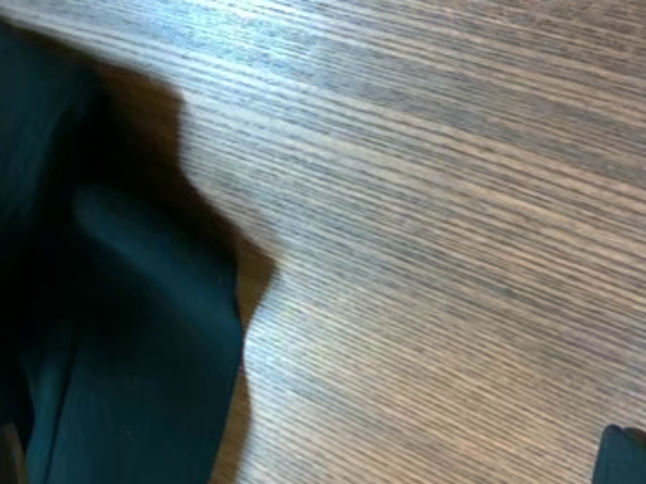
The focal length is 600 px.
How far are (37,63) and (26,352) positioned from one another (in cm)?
10.1

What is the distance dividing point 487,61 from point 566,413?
0.098 m

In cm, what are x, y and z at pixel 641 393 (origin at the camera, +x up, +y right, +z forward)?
(-3.9, 8.3, 15.4)

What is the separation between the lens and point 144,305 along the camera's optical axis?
0.209 metres

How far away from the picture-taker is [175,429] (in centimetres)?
21.8

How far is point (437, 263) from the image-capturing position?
0.169 meters

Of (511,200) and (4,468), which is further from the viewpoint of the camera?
(511,200)

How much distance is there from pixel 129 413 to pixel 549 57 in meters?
0.180

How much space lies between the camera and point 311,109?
0.172 m

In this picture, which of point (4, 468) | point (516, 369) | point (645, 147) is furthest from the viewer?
point (516, 369)

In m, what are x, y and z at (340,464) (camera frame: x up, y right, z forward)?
(-0.076, 0.006, 0.203)

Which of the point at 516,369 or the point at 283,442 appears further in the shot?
the point at 283,442

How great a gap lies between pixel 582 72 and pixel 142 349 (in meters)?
0.165

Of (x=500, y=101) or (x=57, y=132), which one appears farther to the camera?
(x=57, y=132)

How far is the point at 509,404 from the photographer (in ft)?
0.560

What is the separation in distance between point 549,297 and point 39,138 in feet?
0.528

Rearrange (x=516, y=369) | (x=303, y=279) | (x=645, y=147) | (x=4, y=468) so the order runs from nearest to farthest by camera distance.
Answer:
(x=4, y=468) < (x=645, y=147) < (x=516, y=369) < (x=303, y=279)

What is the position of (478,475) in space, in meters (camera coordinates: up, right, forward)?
(-0.071, 0.047, 0.181)

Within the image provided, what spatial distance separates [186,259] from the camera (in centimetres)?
19.6

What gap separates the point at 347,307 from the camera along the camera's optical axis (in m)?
0.185

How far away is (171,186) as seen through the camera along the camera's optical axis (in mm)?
202

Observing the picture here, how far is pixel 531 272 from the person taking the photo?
158 mm

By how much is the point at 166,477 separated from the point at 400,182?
0.468 feet
